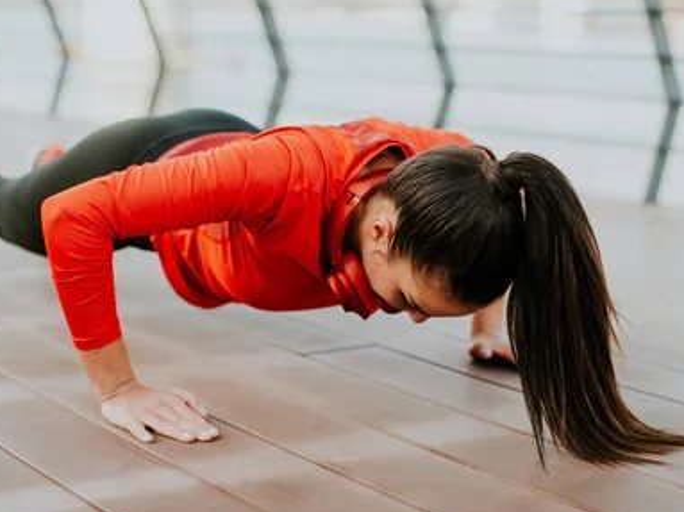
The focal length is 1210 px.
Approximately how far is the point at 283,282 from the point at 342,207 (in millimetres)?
250

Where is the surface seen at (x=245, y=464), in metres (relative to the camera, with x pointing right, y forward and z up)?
(-0.14, 1.74, -0.30)

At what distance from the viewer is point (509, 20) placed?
6571mm

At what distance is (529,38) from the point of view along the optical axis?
640cm

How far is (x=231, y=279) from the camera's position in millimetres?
2152

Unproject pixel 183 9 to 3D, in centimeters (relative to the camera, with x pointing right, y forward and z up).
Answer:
(-106, 821, 165)

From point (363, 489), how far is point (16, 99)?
8563 millimetres

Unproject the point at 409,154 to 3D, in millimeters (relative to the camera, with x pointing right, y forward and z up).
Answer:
(110, 1959, 164)

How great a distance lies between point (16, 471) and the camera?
1687 millimetres

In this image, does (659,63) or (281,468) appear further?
(659,63)

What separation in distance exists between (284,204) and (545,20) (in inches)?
191

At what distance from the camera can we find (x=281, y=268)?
2.06 m

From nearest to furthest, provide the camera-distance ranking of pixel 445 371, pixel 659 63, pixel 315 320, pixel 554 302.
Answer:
pixel 554 302, pixel 445 371, pixel 315 320, pixel 659 63

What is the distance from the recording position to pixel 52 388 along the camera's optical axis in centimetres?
209

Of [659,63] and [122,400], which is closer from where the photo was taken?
[122,400]

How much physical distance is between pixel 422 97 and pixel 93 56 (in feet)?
9.15

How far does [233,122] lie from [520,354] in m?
0.97

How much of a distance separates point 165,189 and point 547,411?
648 millimetres

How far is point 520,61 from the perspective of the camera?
22.2 feet

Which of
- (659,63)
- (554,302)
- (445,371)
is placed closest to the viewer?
(554,302)

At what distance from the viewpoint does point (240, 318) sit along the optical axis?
2.65 metres

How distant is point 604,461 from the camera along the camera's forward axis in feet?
5.86
